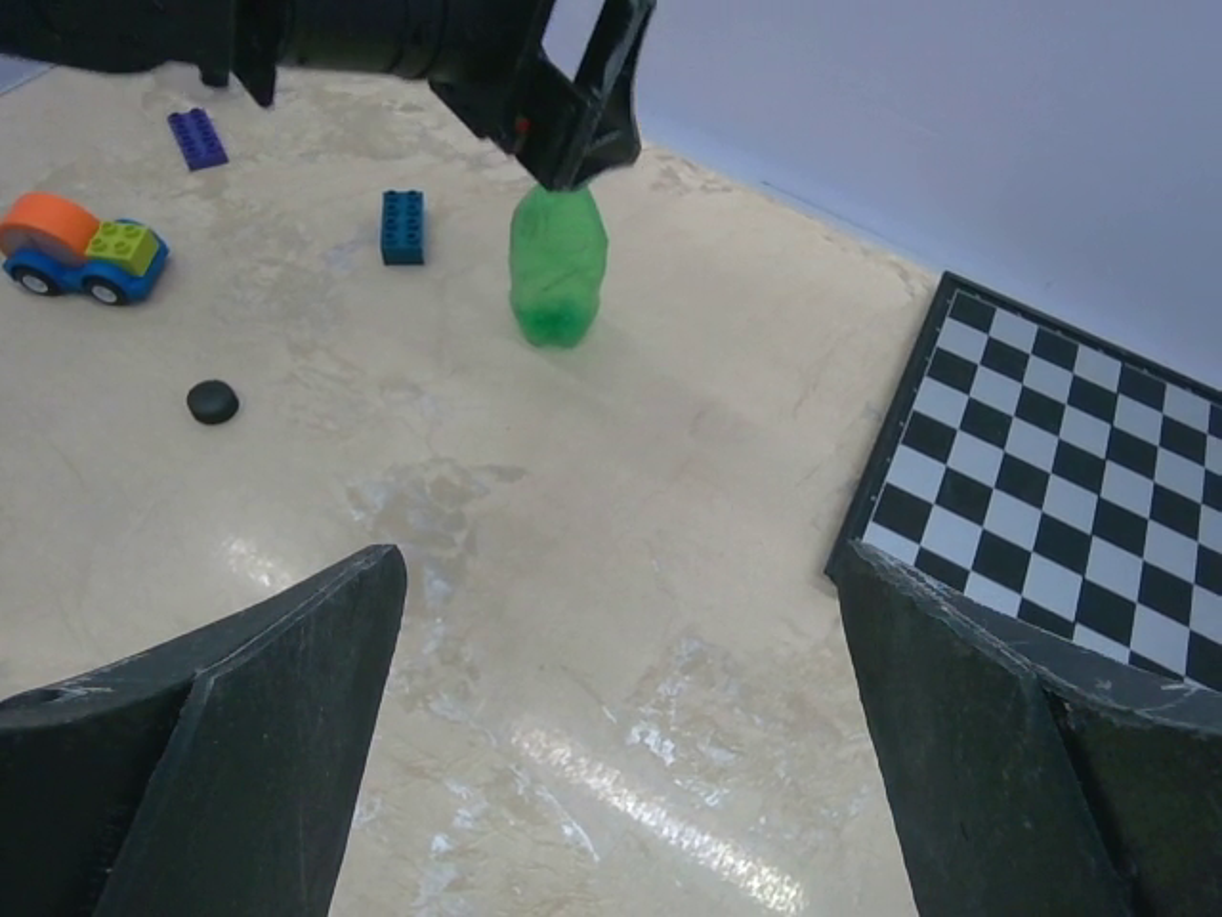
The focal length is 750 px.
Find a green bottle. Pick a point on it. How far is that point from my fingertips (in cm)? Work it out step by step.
Where the fingertips would meet: at (619, 560), depth ≈ 14.9 cm
Green bottle: at (558, 234), depth ≈ 47.0 cm
Ahead = object depth - fingertip depth = 47.0 - 14.9 = 32.1 cm
Right of the fingertips ≈ -4.1 cm
Down from the fingertips ≈ -16.6 cm
Distance = √(ahead² + right² + down²) = √(32.1² + (-4.1)² + (-16.6)²) = 36.4 cm
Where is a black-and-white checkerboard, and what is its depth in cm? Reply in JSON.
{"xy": [1045, 469], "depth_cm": 53.6}
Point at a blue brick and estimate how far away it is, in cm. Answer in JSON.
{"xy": [401, 205], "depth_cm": 59.4}
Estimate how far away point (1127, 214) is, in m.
0.581
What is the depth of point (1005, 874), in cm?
8.5
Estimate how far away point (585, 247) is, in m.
0.481
